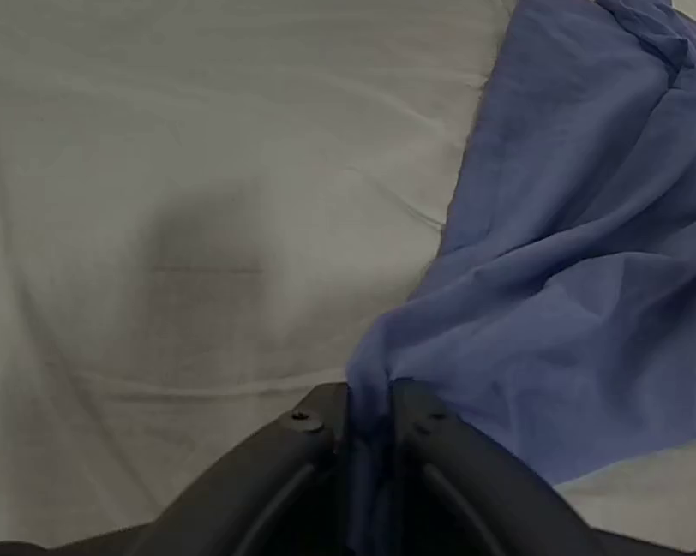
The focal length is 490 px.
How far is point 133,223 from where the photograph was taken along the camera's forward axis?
0.635ft

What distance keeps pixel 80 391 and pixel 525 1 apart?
37.9 centimetres

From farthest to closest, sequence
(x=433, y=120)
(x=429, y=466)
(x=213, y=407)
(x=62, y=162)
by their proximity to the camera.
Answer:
(x=433, y=120), (x=62, y=162), (x=213, y=407), (x=429, y=466)

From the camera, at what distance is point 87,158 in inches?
7.98

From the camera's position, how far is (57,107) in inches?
8.34

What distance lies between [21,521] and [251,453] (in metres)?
0.121

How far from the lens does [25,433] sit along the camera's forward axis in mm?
148

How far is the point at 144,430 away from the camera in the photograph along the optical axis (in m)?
0.160

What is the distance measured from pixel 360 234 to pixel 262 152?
62 mm

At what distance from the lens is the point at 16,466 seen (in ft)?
0.468

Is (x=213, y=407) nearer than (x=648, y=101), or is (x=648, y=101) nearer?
(x=213, y=407)

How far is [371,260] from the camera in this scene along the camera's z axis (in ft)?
0.674

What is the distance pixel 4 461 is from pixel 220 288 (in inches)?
4.26

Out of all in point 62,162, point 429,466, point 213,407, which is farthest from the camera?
point 62,162

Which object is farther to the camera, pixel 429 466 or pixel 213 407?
pixel 213 407

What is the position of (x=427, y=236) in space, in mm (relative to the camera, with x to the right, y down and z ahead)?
(35, -18, 216)

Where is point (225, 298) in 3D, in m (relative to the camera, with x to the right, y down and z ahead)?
(-0.048, 0.009, 0.187)

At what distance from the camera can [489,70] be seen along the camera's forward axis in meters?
0.282

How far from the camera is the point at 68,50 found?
0.753 ft

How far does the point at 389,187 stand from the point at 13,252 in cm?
17.2

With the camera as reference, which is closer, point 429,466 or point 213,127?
point 429,466

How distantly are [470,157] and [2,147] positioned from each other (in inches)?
9.37

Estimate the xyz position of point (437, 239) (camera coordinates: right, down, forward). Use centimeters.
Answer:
(4.0, -1.7, 21.6)
